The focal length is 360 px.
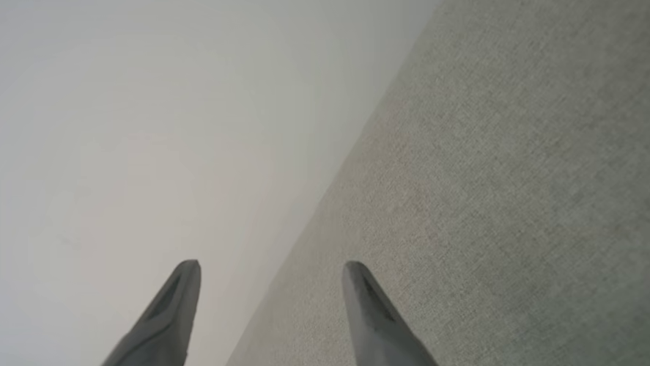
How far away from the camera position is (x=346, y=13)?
493mm

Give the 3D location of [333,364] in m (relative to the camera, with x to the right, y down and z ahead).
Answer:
(0.006, 0.129, 0.254)

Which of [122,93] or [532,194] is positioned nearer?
[532,194]

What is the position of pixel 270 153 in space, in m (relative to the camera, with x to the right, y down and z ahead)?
(-0.089, -0.046, 0.583)

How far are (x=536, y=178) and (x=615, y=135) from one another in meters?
0.031

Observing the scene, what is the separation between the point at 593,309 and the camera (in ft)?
0.434

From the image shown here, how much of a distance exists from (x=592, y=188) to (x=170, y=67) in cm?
48.3

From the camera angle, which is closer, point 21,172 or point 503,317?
point 503,317

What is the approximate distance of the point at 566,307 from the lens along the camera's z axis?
0.140 meters

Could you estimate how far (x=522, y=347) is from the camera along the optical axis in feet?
0.487

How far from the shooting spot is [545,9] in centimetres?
19.8

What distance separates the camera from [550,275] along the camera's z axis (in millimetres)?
149

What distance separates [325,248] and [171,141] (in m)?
0.334

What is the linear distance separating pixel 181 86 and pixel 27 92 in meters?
0.220

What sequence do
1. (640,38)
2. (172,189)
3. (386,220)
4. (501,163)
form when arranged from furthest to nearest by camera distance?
(172,189)
(386,220)
(501,163)
(640,38)

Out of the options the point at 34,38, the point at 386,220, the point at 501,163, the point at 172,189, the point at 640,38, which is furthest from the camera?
the point at 172,189

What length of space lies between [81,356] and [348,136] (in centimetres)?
81.8

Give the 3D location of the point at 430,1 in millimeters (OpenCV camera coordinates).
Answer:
(131, -230, 503)

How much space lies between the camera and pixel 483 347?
162 millimetres

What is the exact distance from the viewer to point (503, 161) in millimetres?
187

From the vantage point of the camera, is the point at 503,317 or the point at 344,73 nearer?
the point at 503,317

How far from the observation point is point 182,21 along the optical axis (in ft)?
1.501

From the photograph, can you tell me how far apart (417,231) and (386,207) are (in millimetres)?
43
